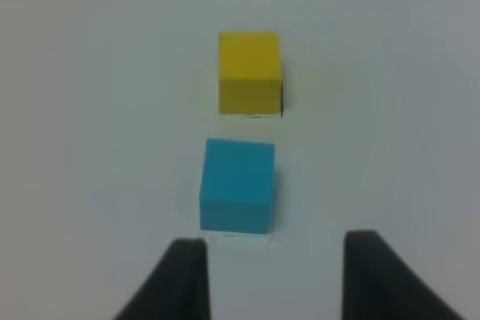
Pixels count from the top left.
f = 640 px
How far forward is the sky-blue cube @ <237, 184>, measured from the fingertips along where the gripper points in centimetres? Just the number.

22

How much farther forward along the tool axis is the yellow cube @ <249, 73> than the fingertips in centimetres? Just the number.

29

